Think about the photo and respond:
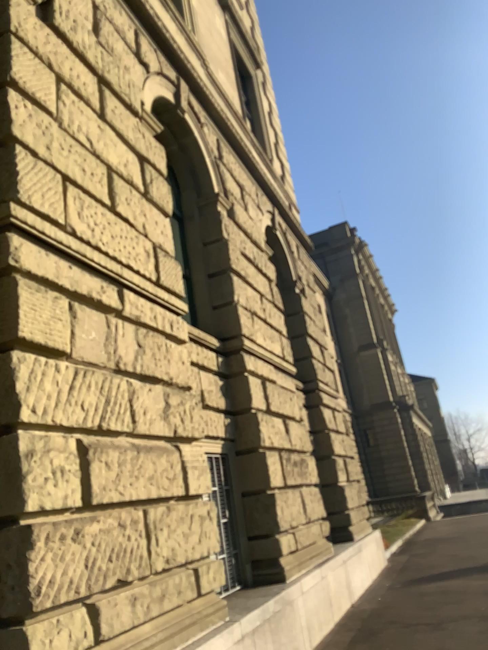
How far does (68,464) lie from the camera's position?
337 centimetres

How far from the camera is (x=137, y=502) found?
395 cm

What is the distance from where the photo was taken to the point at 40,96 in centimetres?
431

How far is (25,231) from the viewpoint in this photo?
3580 mm

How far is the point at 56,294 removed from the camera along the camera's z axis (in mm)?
3729

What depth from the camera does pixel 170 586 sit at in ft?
13.2

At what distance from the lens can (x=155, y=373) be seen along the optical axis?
15.5 feet

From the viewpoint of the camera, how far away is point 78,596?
312 centimetres

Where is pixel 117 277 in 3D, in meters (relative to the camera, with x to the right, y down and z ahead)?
(-1.08, -0.36, 4.59)

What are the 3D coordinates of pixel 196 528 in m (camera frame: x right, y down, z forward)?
(-0.41, 1.85, 4.69)

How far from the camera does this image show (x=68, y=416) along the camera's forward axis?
3502mm

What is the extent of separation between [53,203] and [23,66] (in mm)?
1168

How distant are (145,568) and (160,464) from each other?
839mm

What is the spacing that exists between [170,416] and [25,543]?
6.35 feet

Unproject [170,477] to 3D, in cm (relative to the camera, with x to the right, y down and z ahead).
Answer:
(-61, 134, 450)
